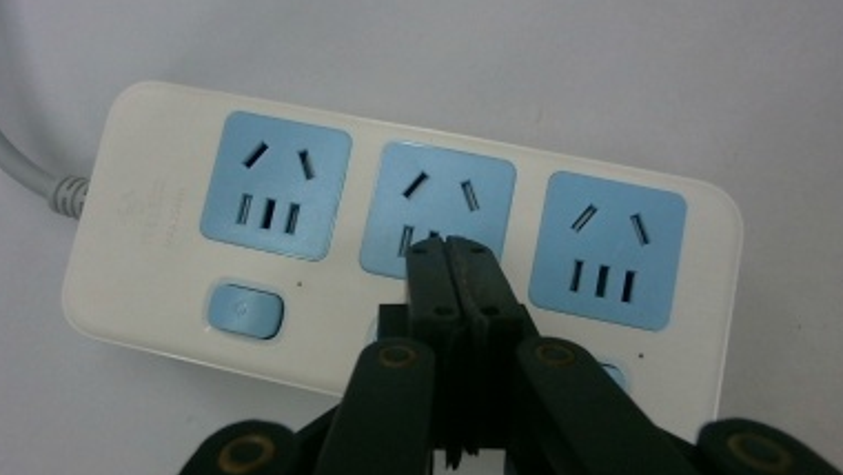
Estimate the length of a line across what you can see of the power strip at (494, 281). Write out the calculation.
Actual span ≈ 16.3 cm
Opposite edges: (85, 208), (729, 324)
Span in the image = √((729 - 85)² + (324 - 208)²) = 654 px
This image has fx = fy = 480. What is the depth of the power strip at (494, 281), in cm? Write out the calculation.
Distance = focal length × actual span / span in the image = 480 × 16.3 / 654 = 12.0 cm
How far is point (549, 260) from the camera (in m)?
0.12
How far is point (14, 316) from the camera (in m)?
0.15
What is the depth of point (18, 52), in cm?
16.1
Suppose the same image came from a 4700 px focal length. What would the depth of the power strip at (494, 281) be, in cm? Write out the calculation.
Distance = focal length × actual span / span in the image = 4700 × 16.3 / 654 = 117.1 cm
